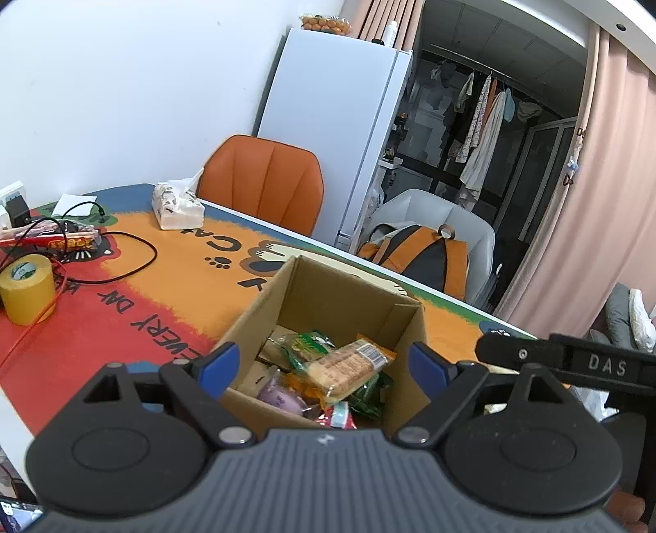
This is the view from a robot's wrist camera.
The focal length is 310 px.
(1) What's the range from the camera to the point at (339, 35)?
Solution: I'd say 100.0 centimeters.
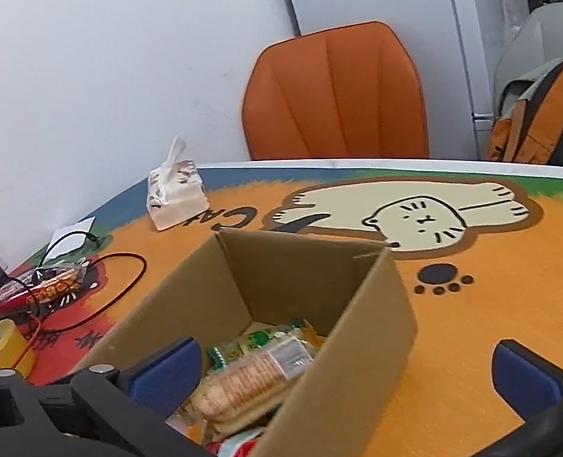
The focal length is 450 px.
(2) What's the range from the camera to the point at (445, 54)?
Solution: I'd say 106.7 centimeters.
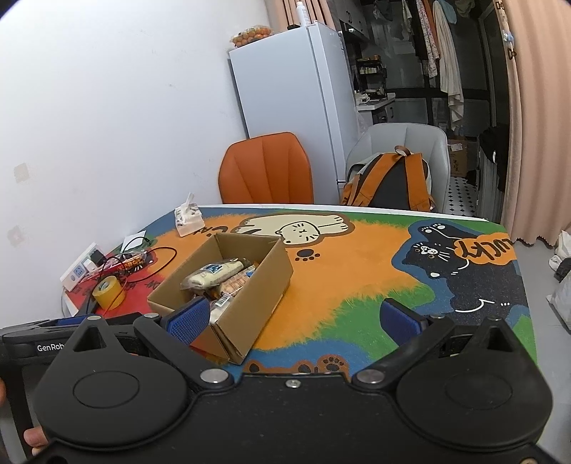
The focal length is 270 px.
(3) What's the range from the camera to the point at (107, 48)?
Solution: I'd say 66.5 centimeters.
